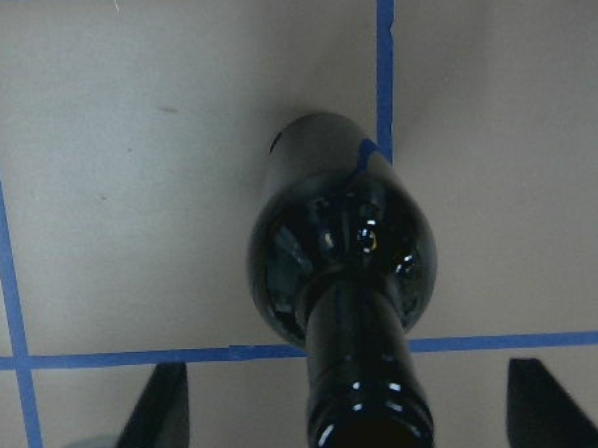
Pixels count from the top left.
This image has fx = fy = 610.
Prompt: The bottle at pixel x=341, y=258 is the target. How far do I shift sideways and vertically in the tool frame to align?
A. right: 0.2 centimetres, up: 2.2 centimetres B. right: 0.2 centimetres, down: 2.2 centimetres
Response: A. right: 0.2 centimetres, up: 2.2 centimetres

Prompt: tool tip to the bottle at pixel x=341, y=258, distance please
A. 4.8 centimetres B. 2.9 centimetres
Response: A. 4.8 centimetres

